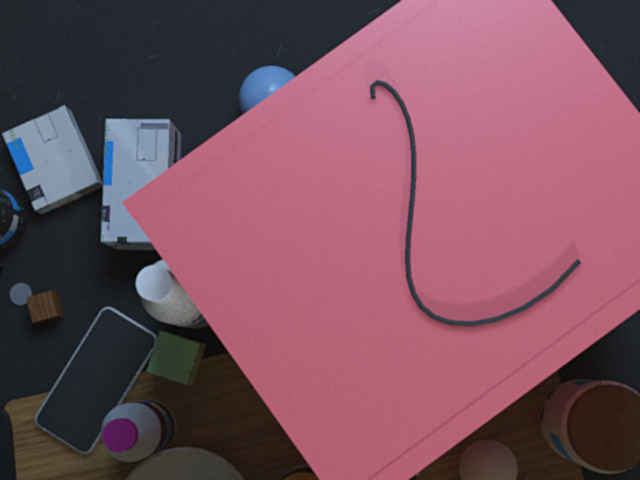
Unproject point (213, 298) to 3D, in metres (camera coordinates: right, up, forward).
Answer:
(-0.071, -0.039, 0.759)

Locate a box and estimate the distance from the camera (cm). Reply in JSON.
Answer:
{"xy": [52, 160], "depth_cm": 118.1}

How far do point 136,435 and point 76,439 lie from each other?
16.6cm

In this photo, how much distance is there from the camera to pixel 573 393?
1040 millimetres

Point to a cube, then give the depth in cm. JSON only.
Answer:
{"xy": [176, 358], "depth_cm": 113.8}

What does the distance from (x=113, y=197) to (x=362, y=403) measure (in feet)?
1.532

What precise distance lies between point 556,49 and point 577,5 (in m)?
0.467

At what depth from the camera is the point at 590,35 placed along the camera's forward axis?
1.201 m

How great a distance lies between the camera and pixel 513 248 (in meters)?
0.755

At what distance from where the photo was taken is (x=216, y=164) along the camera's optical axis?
30.29 inches

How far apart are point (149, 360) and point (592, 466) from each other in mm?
456

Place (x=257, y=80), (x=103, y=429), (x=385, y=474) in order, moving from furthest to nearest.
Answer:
1. (x=257, y=80)
2. (x=103, y=429)
3. (x=385, y=474)

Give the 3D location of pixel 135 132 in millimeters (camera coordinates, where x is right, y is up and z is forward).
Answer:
(-183, 106, 1132)

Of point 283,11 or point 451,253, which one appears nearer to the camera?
point 451,253

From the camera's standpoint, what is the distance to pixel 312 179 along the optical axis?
765 millimetres

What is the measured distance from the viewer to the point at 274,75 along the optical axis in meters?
1.147

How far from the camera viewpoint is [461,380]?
0.747 meters

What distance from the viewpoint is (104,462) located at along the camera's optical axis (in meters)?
1.172

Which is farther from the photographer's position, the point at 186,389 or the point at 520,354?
the point at 186,389
